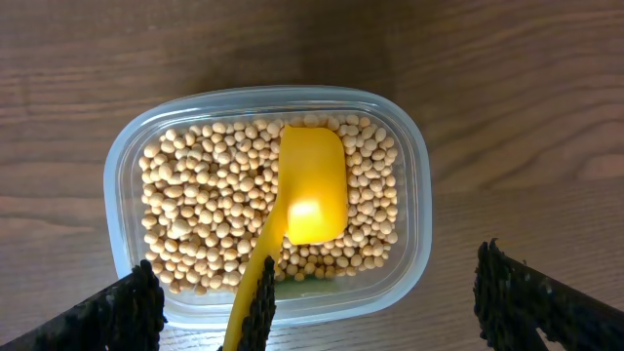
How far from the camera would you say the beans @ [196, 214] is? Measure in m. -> Close to 0.164 m.
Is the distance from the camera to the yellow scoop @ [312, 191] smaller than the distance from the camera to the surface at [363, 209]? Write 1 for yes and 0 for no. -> 1
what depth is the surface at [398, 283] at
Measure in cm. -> It's about 16.3 cm away.
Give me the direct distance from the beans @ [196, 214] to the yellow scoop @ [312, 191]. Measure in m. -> ~0.063 m
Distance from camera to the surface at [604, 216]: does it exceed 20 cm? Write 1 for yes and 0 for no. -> 1
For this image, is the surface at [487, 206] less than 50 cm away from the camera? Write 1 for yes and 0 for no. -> 1
